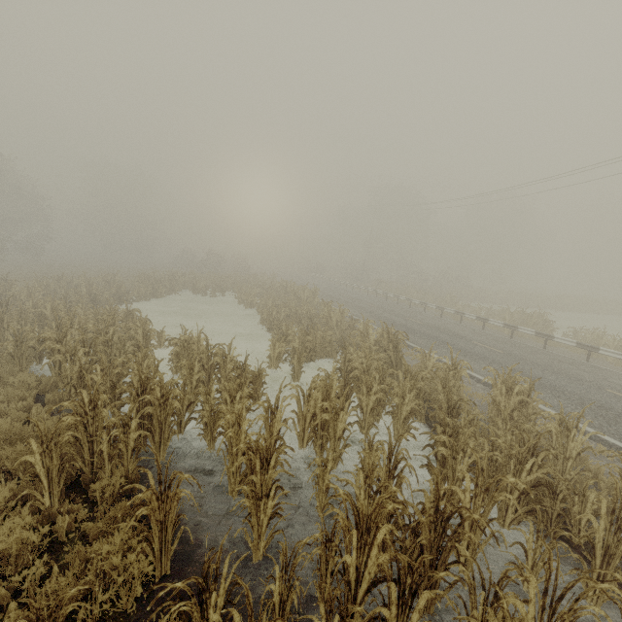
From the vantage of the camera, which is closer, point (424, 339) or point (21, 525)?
point (21, 525)

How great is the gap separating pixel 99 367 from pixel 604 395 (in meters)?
15.2

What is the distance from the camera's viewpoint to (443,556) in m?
3.79

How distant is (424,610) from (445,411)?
3795mm

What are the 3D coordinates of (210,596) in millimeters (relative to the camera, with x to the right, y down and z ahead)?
(-980, 2778, 3029)

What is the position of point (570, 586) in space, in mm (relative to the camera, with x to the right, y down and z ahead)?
(2363, 2514, 2838)

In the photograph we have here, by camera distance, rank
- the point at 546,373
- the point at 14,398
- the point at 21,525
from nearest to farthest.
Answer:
the point at 21,525 → the point at 14,398 → the point at 546,373

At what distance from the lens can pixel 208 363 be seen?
376 inches

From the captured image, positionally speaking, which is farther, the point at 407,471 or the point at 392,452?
the point at 407,471

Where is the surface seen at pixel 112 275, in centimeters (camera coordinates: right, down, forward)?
(-1602, -286, 2506)

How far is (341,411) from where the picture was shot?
20.3 ft

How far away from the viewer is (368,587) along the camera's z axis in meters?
3.40

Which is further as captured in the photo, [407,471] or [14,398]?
[14,398]

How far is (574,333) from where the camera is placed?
755 inches

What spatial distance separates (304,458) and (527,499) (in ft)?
13.8

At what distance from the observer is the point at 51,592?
3.59m

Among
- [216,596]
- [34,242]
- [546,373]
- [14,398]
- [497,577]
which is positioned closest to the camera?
[216,596]

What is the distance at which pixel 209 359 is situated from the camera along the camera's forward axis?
9594 millimetres
